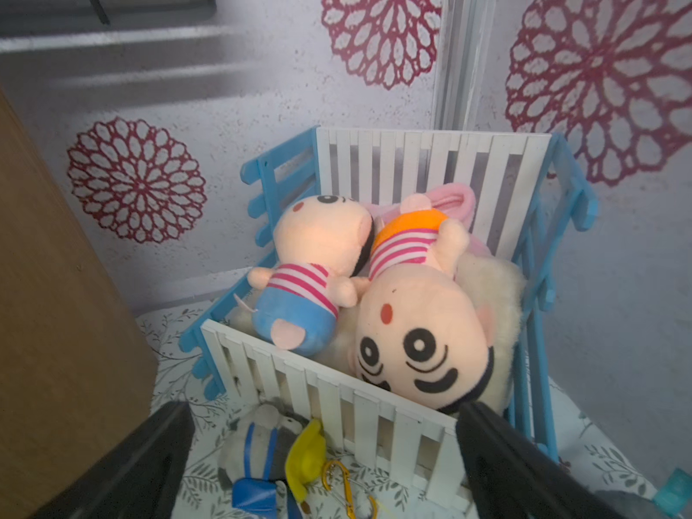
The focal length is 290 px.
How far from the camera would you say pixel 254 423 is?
24.3 cm

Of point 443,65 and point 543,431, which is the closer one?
point 543,431

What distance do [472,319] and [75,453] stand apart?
0.298 metres

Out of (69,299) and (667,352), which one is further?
(667,352)

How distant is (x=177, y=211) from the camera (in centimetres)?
42.0

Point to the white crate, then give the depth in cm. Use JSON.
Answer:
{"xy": [365, 422], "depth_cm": 23.4}

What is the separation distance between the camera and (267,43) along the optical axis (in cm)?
35.3

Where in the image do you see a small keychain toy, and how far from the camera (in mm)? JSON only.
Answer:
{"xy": [272, 459], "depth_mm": 230}

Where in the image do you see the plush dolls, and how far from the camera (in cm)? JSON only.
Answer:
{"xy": [419, 331], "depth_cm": 21.1}

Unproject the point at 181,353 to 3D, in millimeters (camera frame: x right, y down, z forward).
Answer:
(-219, 116, 371)

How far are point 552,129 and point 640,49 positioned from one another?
0.085 m

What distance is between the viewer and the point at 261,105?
385 mm

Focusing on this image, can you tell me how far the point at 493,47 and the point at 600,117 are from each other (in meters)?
0.165

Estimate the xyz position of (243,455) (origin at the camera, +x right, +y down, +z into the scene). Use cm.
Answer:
(-8.4, 14.8, 23.1)

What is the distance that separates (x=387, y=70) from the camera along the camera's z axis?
16.26 inches

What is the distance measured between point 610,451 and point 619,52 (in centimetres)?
32.5

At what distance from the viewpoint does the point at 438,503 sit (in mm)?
249

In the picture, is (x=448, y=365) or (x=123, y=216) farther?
(x=123, y=216)

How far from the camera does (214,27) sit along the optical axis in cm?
32.9

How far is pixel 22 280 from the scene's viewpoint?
174 millimetres
